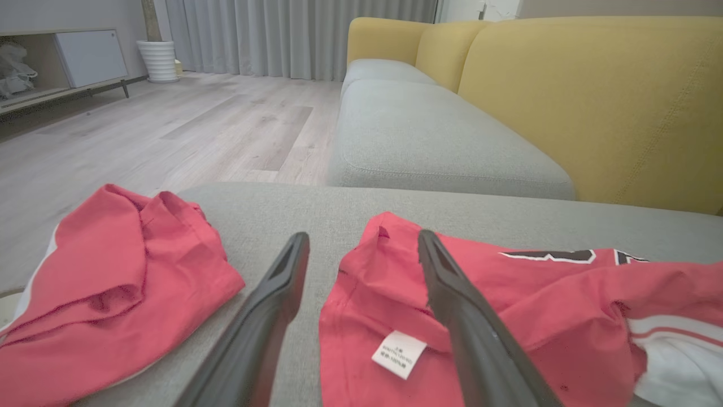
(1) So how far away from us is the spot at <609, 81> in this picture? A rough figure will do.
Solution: It's about 59 cm away.
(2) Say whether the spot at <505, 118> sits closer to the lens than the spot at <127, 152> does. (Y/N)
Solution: Y.
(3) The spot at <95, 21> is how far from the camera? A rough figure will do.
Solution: 212 cm.
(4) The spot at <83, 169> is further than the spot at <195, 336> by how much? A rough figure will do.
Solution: The spot at <83, 169> is farther by 95 cm.
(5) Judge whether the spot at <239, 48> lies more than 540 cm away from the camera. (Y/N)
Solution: N.
